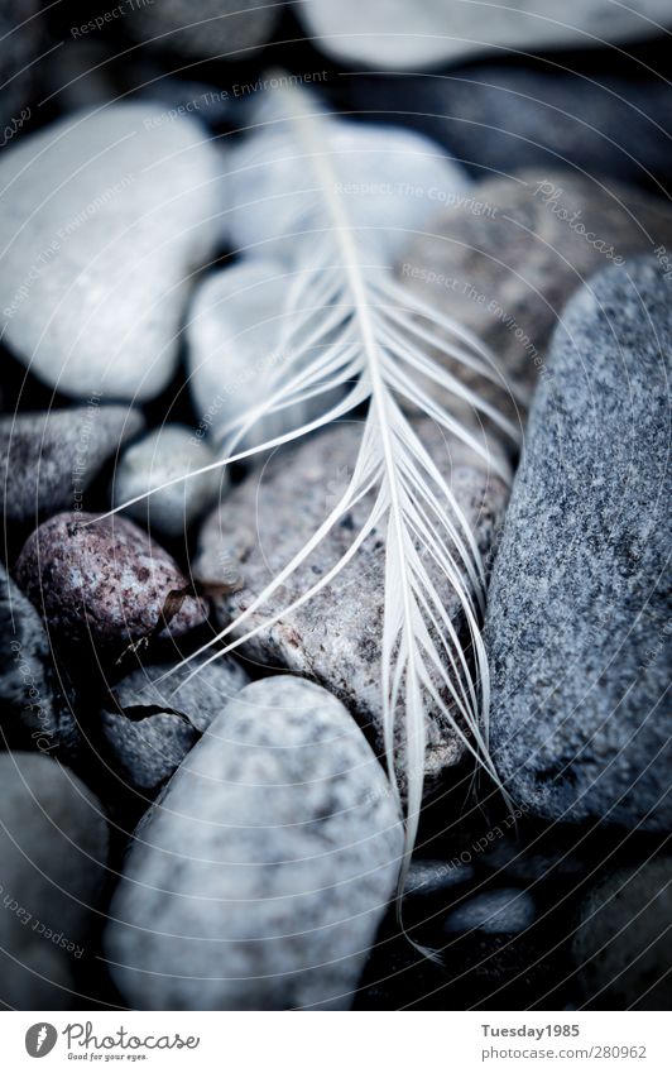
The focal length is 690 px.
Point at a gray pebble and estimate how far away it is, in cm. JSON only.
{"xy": [359, 585], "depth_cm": 9.0}
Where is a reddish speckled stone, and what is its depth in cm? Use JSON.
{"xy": [101, 581], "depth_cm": 8.7}
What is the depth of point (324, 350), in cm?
10.2
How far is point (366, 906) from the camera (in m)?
0.079
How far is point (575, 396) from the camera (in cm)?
9.2
